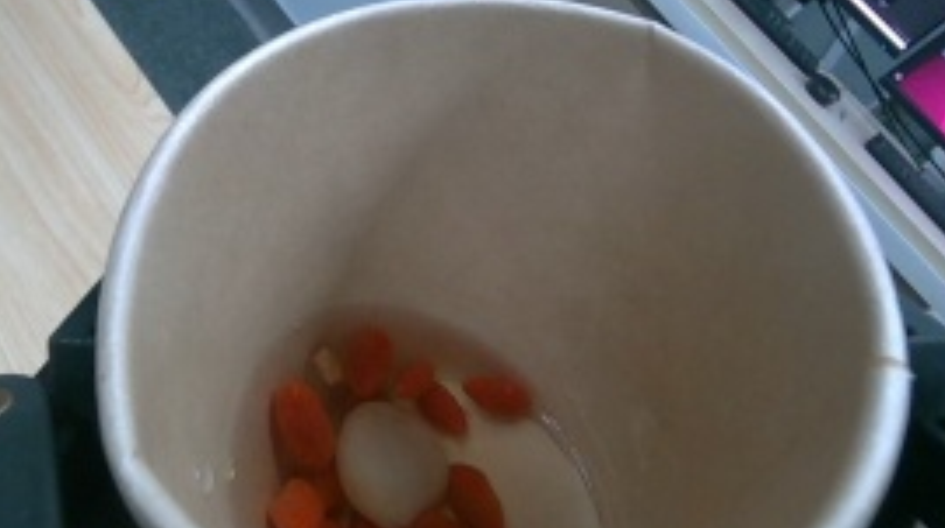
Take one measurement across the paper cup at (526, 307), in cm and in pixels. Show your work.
Actual size ≈ 7.2 cm
Endpoints: (103, 307), (897, 307)
Size in pixels = 897 − 103 = 794 px
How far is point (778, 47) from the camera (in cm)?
138.7
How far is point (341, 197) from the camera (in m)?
0.110
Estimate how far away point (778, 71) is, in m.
1.246
